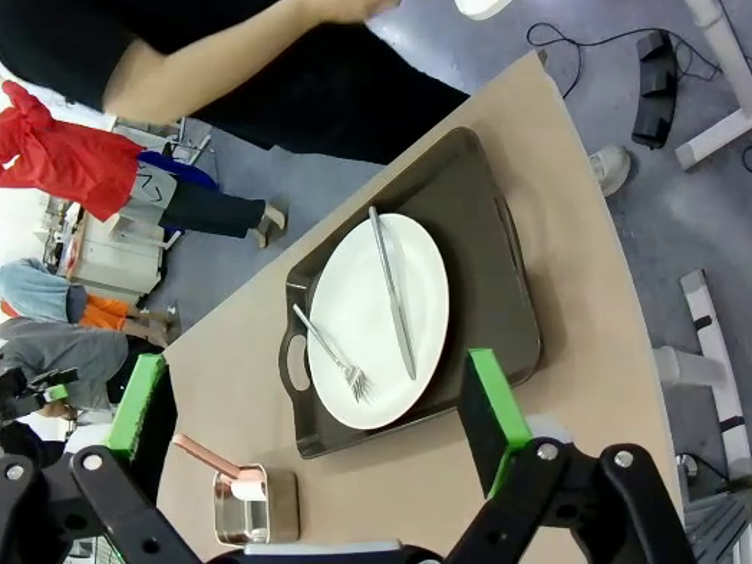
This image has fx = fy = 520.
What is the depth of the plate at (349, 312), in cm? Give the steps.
Physical size ≈ 25.4 cm
Opposite edges: (368, 428), (389, 214)
Size in the image = √((389 - 368)² + (428 - 214)²) = 215 px
Distance = focal length × physical size / size in the image = 520 × 25.4 / 215 = 61.4 cm
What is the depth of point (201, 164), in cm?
425.3
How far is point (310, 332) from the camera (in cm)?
70.6
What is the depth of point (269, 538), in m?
0.614
